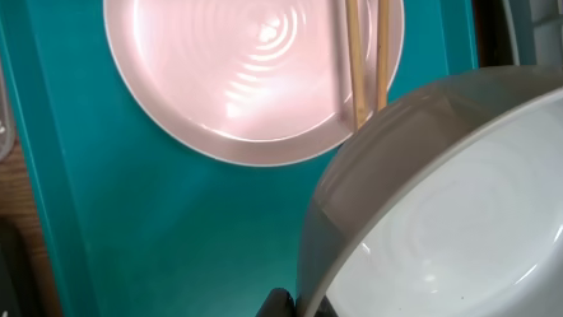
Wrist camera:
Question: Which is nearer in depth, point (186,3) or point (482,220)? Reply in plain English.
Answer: It looks like point (482,220) is nearer.

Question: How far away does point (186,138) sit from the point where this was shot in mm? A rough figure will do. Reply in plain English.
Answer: The camera is 254 mm from point (186,138).

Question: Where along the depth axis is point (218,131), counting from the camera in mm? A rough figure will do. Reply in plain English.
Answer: That's 268 mm.

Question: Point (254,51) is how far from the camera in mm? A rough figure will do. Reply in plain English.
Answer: Estimated at 270 mm.

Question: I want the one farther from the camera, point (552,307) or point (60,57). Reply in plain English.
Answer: Point (60,57), it's more distant.

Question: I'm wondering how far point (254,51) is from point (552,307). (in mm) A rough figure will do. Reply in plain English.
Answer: That's roughly 212 mm.

